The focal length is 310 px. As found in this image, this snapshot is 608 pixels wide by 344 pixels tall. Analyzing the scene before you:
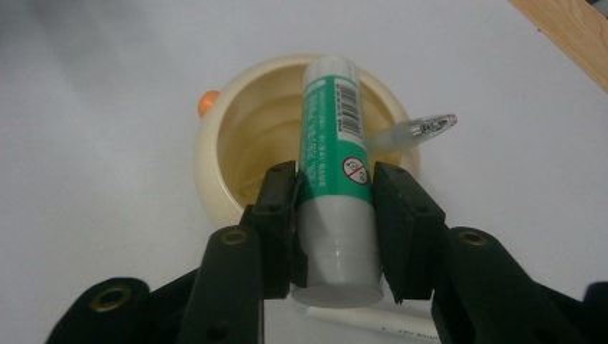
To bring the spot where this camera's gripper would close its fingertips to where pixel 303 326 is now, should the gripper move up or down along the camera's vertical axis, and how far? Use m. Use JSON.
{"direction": "down", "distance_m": 0.090}

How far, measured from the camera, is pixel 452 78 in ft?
0.850

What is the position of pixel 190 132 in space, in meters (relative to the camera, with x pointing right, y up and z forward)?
(-0.085, 0.030, 0.234)

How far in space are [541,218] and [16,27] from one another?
1.436ft

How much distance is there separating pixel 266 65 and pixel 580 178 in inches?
10.04

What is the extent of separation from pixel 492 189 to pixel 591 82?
5.58 inches

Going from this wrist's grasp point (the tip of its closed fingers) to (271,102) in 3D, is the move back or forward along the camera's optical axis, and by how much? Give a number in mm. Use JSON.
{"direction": "forward", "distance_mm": 55}

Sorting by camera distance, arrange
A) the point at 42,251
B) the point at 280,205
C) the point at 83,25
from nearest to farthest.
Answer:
1. the point at 280,205
2. the point at 42,251
3. the point at 83,25

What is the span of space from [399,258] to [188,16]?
27.5cm

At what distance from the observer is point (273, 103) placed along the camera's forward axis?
0.557 feet

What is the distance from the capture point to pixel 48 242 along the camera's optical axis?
207 millimetres

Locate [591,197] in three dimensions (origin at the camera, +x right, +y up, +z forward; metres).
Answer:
(0.218, -0.018, 0.234)

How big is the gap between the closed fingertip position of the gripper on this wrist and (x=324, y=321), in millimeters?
125

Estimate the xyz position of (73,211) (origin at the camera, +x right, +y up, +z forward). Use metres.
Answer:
(-0.158, -0.027, 0.213)

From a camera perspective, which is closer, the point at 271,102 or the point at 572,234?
the point at 271,102

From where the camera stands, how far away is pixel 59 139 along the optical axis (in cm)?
22.8

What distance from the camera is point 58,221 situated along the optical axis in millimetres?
211

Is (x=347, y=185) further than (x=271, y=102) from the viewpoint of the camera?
No

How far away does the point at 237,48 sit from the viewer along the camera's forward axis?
0.848 feet

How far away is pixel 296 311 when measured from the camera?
0.201 meters

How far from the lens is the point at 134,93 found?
0.242 m

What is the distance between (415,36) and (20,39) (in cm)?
32.7

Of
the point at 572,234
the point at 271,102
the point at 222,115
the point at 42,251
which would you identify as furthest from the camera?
the point at 572,234

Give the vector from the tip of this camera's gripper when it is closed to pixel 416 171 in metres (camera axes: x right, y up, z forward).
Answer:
(0.040, 0.009, 0.022)

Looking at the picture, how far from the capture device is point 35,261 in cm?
20.3

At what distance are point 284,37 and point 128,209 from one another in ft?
0.598

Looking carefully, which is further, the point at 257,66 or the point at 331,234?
the point at 257,66
